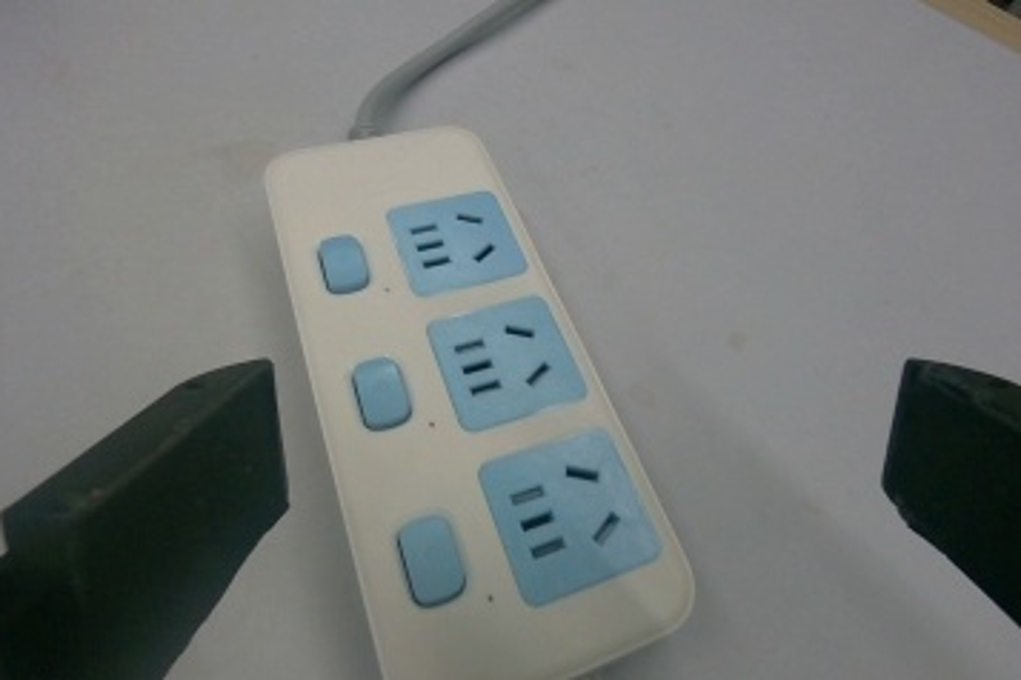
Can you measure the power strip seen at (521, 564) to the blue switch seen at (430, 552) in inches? 0.8 inches.
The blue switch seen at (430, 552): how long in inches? 0.7 inches.
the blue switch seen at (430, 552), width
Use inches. 0.5 inches.
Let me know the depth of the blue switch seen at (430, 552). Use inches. 5.2 inches.
